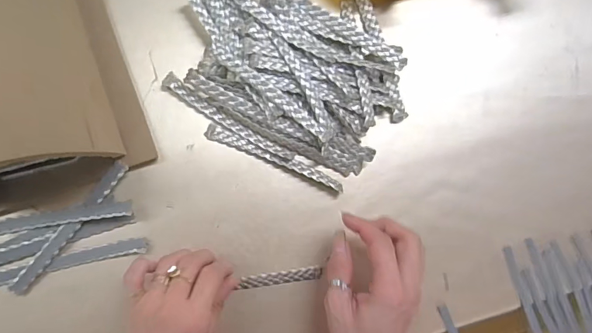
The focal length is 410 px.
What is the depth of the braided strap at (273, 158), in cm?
38.0
